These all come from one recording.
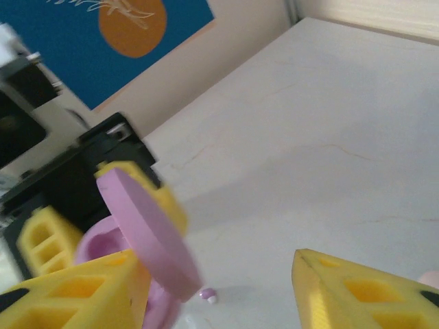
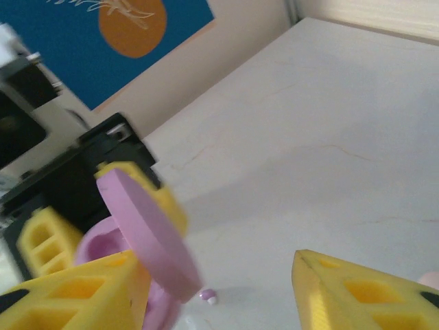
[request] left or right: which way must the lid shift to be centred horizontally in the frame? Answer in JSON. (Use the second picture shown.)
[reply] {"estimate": "right"}
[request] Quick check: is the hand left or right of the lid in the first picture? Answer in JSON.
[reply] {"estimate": "right"}
